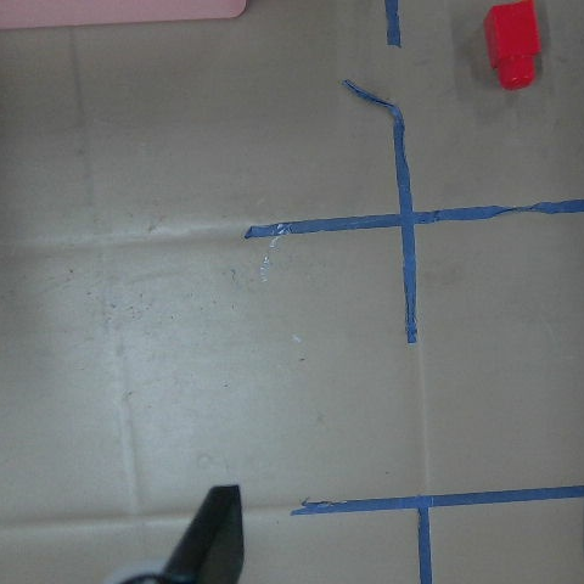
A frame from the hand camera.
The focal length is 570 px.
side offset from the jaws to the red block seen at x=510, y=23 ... right: 9 centimetres
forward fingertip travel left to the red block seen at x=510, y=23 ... 27 centimetres
